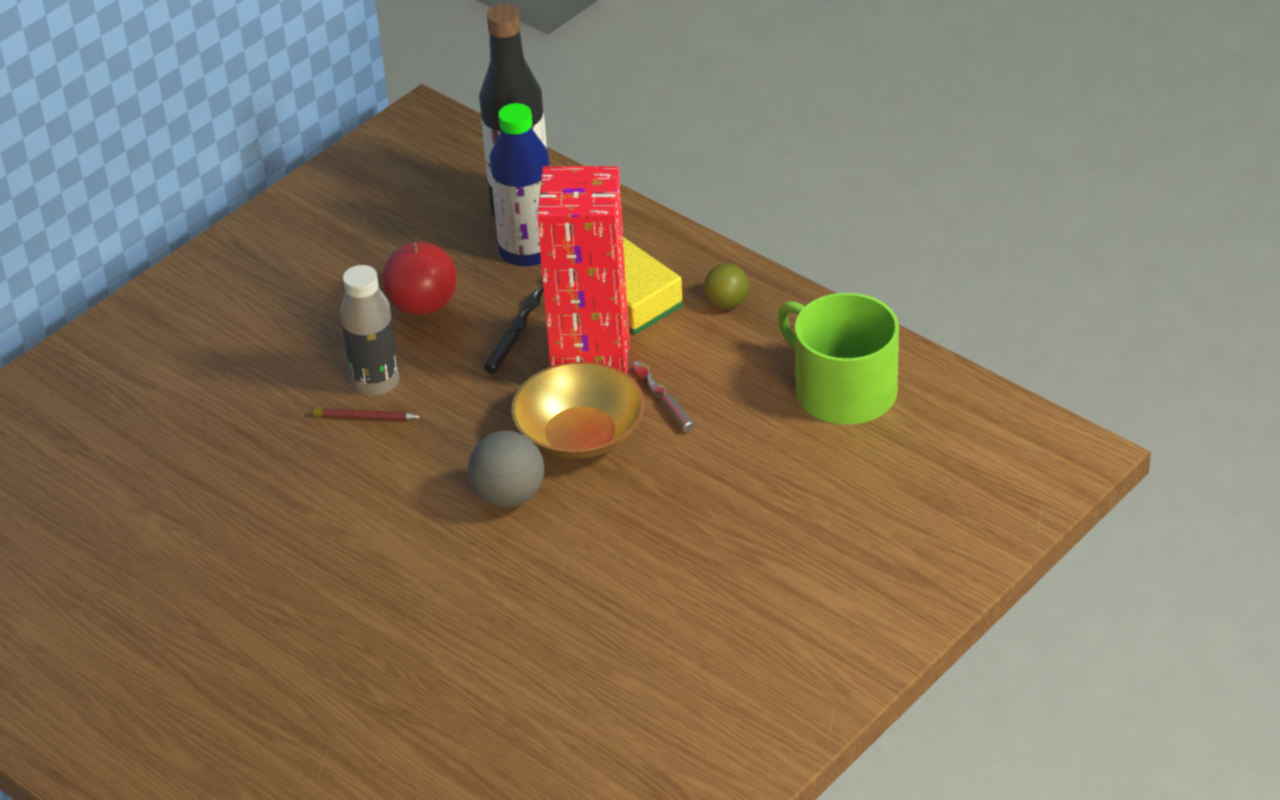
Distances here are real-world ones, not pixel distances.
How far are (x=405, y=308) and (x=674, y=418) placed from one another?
291 mm

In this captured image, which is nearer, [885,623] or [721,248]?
[885,623]

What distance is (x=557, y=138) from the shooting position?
4.36 meters

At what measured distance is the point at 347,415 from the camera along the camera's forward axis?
8.354 feet

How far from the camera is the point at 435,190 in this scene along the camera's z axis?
2.79 m

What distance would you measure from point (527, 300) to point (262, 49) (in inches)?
16.29

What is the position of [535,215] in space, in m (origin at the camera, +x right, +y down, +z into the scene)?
(-0.099, -0.175, 2.660)

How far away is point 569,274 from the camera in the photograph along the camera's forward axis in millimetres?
2475

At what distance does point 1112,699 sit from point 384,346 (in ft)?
4.29

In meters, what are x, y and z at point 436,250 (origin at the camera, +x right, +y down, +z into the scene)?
(-0.191, -0.140, 2.629)

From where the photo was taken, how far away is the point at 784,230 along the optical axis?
13.689 ft

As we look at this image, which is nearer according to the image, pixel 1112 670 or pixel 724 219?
pixel 1112 670

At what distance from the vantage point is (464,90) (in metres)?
4.47

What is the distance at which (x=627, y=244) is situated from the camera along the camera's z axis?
266.0 centimetres

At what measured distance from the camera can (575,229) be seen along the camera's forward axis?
244.0cm

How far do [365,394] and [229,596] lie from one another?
0.27 meters

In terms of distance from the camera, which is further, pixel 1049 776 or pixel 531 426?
pixel 1049 776
